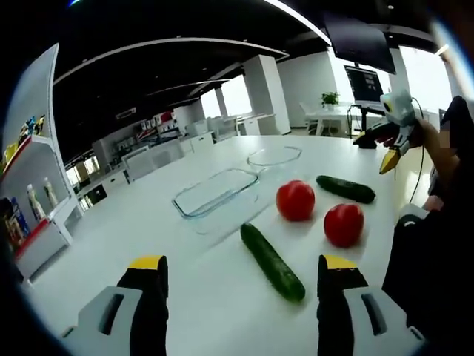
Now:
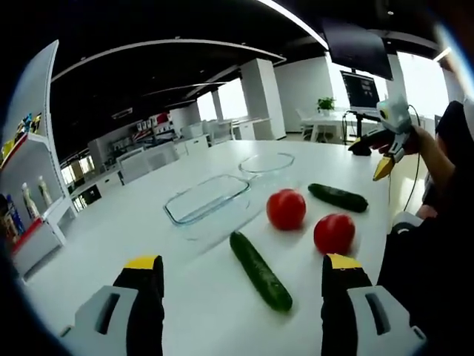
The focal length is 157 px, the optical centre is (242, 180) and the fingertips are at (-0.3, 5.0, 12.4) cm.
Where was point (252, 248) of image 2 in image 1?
[263, 239]
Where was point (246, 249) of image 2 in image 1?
[258, 240]
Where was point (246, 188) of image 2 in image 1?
[254, 181]
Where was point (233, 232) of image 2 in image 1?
[244, 224]
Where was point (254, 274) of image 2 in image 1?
[266, 265]
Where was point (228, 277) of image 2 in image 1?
[239, 268]
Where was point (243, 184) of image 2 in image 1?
[251, 177]
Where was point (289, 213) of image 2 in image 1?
[299, 204]
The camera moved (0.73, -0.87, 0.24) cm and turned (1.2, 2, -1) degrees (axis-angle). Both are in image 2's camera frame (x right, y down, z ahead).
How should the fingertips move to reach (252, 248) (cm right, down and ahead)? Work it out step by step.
Match in image 1: (263, 239)
Lens distortion: small
Corrected for the turn = (263, 239) rotated by (-1.2, -2, 1) degrees = (257, 243)
Shift in x = 257 - 252 = 5 px, too small to triangulate
Estimated depth: about 21.9 cm
Right of the camera: about 1.5 cm
Down from the camera: about 10.1 cm
From the fingertips = (right, down, depth) - fingertips = (1.5, 10.1, 21.9) - (-0.3, 5.0, 12.4) = (1.8, 5.1, 9.5) cm
Would the fingertips close on that exact spot? no
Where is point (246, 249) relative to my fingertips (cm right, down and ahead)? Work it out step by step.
Match in image 1: (258, 240)
Lens distortion: small
Corrected for the turn = (258, 240) rotated by (-1.2, -2, 1) degrees = (252, 244)
Shift in x = 252 - 246 = 6 px, too small to triangulate
Estimated depth: about 21.6 cm
Right of the camera: about 0.7 cm
Down from the camera: about 10.1 cm
From the fingertips = (right, down, depth) - fingertips = (0.7, 10.1, 21.6) - (-0.3, 5.0, 12.4) = (1.0, 5.1, 9.2) cm
Would the fingertips close on that exact spot? no
